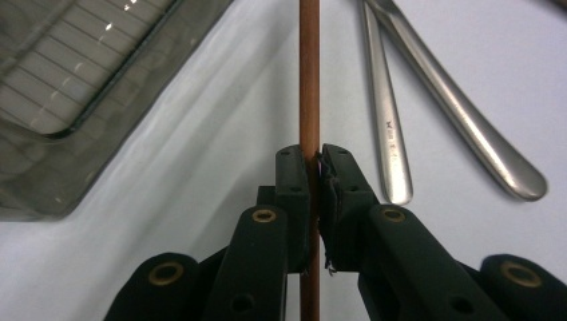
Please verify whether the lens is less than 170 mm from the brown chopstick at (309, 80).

Yes

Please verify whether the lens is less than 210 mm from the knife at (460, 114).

Yes

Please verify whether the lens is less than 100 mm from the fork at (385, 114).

No

